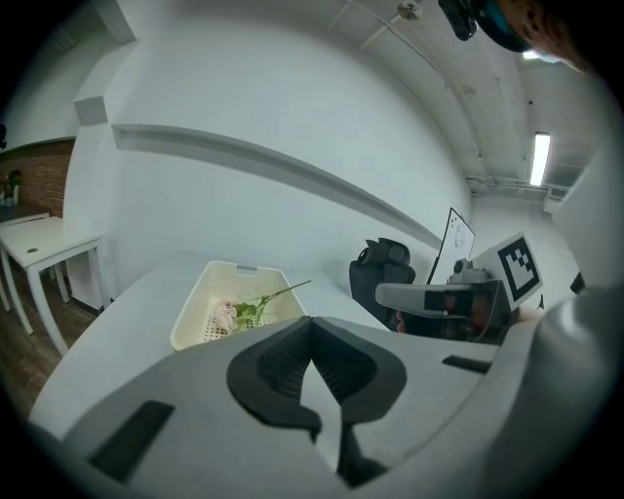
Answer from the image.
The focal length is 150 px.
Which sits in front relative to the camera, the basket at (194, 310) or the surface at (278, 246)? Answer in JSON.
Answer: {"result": "basket at (194, 310)"}
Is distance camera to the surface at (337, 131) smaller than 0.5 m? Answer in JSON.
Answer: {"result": false}
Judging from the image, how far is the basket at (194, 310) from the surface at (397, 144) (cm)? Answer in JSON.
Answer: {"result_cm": 185.5}
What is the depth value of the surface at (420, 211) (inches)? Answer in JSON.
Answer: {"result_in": 60.0}
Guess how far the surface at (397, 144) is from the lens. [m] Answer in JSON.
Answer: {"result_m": 1.175}
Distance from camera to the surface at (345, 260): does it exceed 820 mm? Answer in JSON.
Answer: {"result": true}
